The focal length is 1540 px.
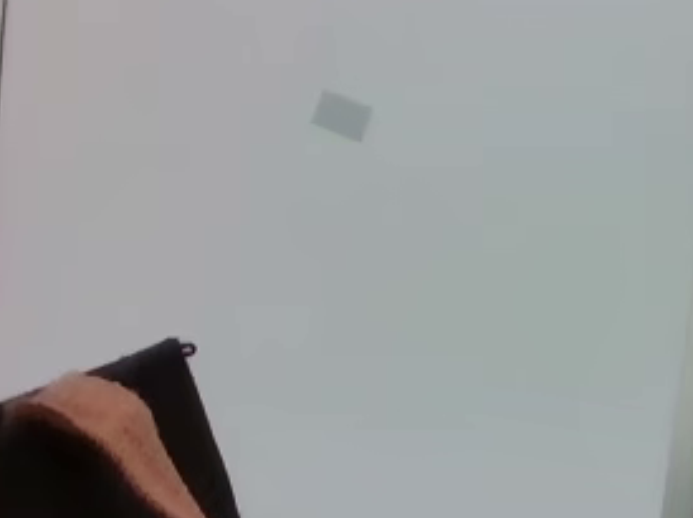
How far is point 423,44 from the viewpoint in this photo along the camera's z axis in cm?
81.7

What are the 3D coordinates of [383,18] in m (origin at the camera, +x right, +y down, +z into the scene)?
(0.020, -0.126, 0.822)

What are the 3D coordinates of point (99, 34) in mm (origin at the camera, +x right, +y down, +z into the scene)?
(-133, -122, 864)

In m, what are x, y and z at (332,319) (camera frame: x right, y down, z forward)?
(-0.008, 0.033, 0.847)

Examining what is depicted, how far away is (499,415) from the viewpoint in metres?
0.830

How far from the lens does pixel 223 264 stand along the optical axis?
0.858 m

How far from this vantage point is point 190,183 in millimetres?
858

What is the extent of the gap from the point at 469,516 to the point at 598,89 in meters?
0.243

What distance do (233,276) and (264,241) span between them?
0.087 ft

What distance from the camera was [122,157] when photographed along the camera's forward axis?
0.867 meters

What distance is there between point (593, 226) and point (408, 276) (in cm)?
10.4

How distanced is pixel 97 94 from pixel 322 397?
0.680 ft

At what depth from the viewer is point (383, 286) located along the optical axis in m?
0.838

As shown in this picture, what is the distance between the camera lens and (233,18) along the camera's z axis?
0.843 meters

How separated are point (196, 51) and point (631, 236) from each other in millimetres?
255

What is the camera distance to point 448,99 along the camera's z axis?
81.8 cm

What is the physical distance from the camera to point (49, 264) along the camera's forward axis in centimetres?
88.2

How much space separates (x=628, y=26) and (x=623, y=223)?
0.101m
